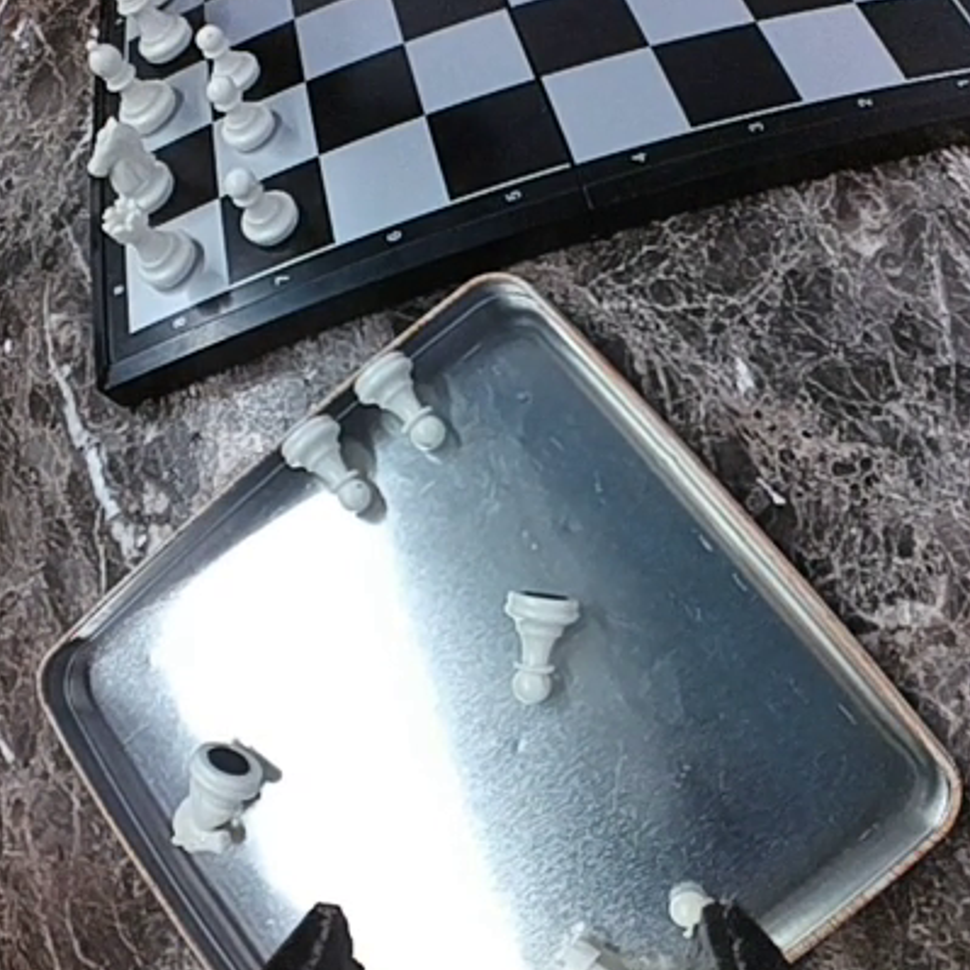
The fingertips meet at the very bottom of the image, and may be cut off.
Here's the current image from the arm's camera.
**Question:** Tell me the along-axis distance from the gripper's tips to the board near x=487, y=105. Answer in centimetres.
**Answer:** 17.1

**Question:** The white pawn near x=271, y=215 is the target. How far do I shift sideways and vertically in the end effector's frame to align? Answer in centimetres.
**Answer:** left: 6.7 and up: 7.3

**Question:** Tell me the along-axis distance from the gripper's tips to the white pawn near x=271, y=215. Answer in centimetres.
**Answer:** 15.4

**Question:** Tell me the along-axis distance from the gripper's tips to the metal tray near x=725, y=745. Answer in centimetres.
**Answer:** 7.7

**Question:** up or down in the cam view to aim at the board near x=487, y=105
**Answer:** up

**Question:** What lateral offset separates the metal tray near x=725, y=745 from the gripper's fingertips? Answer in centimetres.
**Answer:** right: 4.5

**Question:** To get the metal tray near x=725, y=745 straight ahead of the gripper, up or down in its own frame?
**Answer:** down

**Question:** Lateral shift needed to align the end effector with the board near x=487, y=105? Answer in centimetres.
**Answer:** left: 1.0

